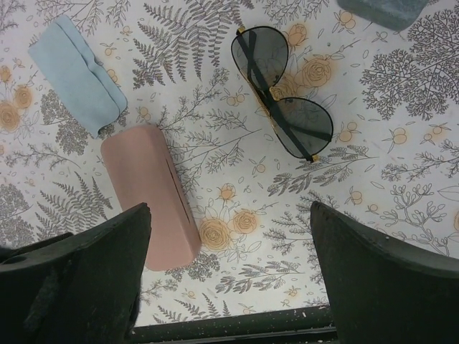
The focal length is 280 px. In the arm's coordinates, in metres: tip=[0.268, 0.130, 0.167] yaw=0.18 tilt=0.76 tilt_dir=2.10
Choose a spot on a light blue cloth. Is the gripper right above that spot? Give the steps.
Light blue cloth: at (91, 97)
Going straight down, the gripper lands at: (276, 170)
Offset right in the picture ≈ -0.223 m
Offset up in the picture ≈ 0.082 m
Picture right, in the arm's axes = (cos(yaw), sin(yaw)) = (cos(0.18), sin(0.18)) = (0.984, 0.179)
Picture up, in the arm's axes = (-sin(yaw), cos(yaw)) = (-0.179, 0.984)
Move = offset right · picture right + offset up · picture up = -0.223 · (0.984, 0.179) + 0.082 · (-0.179, 0.984) = (-0.234, 0.041) m
Target = tip + move = (0.268, 0.130) + (-0.234, 0.041) = (0.034, 0.171) m
Distance to move = √((-0.234)² + 0.041²) = 0.238 m
Lined up (within 0.02 m)? 0.238 ≥ 0.02, so no
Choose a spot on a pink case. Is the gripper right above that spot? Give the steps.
Pink case: at (138, 160)
Going straight down, the gripper lands at: (276, 170)
Offset right in the picture ≈ -0.145 m
Offset up in the picture ≈ 0.009 m
Picture right, in the arm's axes = (cos(yaw), sin(yaw)) = (cos(0.18), sin(0.18)) = (0.984, 0.179)
Picture up, in the arm's axes = (-sin(yaw), cos(yaw)) = (-0.179, 0.984)
Move = offset right · picture right + offset up · picture up = -0.145 · (0.984, 0.179) + 0.009 · (-0.179, 0.984) = (-0.144, -0.017) m
Target = tip + move = (0.268, 0.130) + (-0.144, -0.017) = (0.124, 0.113) m
Distance to move = √((-0.144)² + (-0.017)²) = 0.145 m
Lined up (within 0.02 m)? 0.145 ≥ 0.02, so no
